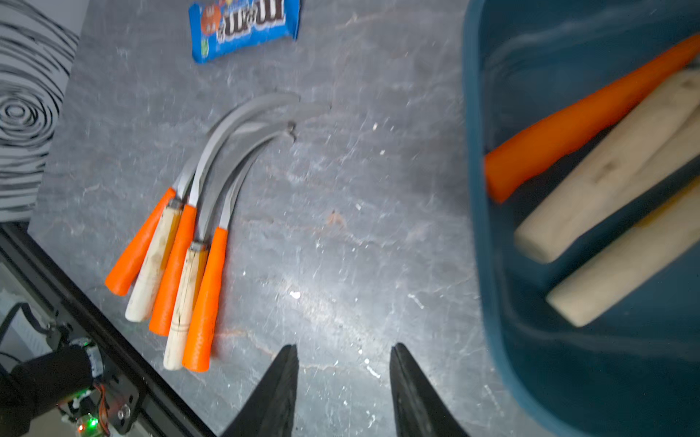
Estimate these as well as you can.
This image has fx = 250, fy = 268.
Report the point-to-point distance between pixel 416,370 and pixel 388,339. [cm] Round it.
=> 15 cm
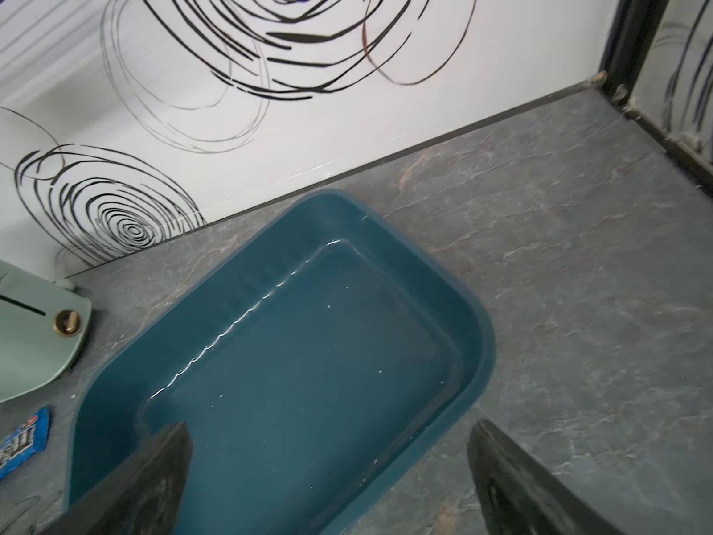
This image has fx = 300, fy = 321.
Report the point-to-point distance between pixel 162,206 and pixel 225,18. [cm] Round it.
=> 31 cm
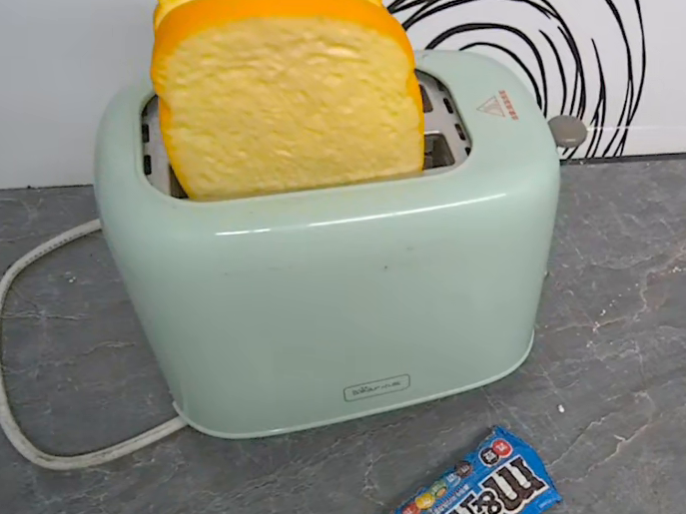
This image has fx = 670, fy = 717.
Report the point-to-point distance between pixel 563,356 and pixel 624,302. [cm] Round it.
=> 7 cm
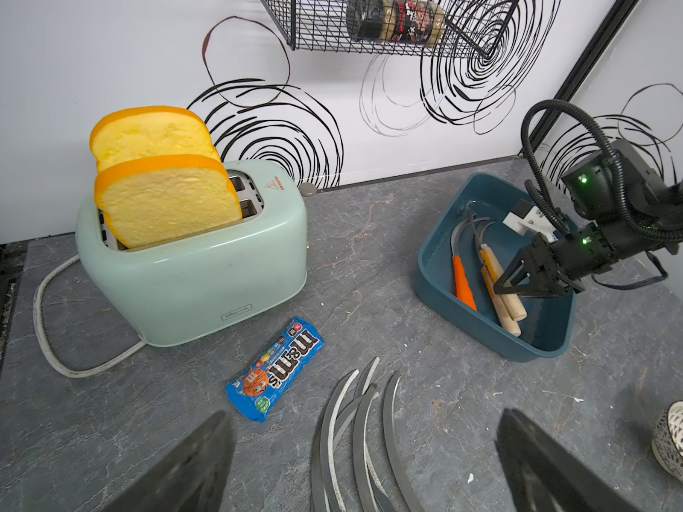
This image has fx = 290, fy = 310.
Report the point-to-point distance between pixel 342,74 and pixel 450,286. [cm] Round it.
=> 40 cm
